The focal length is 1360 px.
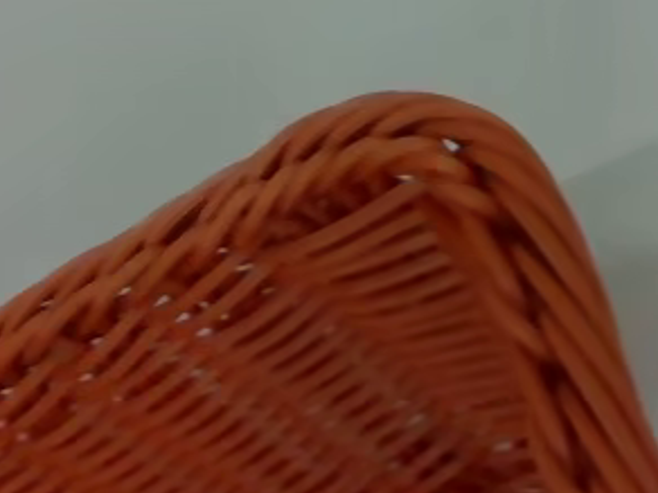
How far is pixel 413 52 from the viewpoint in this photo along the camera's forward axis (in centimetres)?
36.5

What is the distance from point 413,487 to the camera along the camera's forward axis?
0.941ft

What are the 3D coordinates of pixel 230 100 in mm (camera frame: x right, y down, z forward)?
(-27, -41, 380)

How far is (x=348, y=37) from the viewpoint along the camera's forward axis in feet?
1.233

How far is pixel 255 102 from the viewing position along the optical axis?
0.376 metres

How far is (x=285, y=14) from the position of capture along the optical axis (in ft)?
1.275

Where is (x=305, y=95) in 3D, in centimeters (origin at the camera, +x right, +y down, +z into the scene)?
(-0.6, -4.1, 36.9)

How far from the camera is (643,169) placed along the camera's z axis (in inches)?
12.92

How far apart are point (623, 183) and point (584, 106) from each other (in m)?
0.024

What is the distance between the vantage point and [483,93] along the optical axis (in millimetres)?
352

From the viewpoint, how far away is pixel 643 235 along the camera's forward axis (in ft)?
1.056
